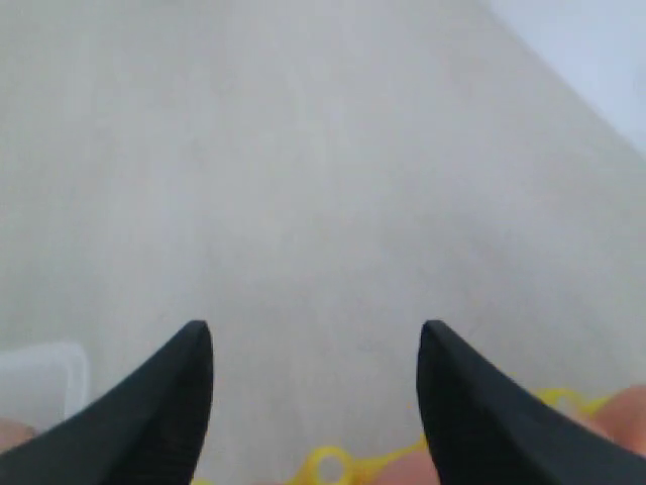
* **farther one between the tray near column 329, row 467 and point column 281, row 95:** point column 281, row 95
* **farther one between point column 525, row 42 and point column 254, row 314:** point column 525, row 42
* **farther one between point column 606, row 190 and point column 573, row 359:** point column 606, row 190
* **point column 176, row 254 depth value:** 0.28 metres
